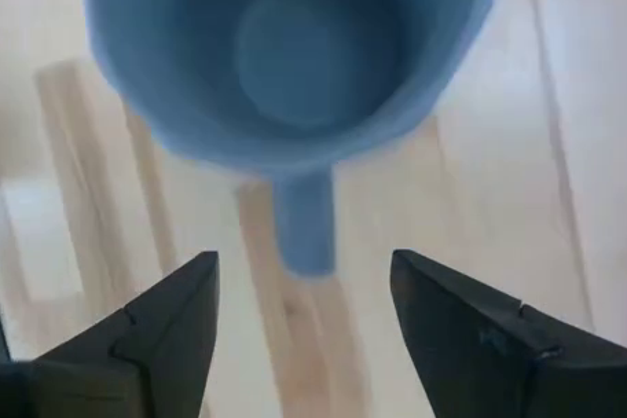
Question: up or down, end-effector frame, gripper line to the blue-grey mug at (x=281, y=44), how far
Answer: Offset is 4.7 centimeters up.

Question: How far is the handle at (x=303, y=191) from where the fingertips are?
Answer: It's 8.5 centimeters.

Question: what sideways move puts the gripper in line with the blue-grey mug at (x=281, y=44)?
Answer: It's 0.3 centimeters left.

Question: How far does the camera sit from the blue-grey mug at (x=281, y=44)?
Answer: The blue-grey mug at (x=281, y=44) sits about 18.5 centimeters away.

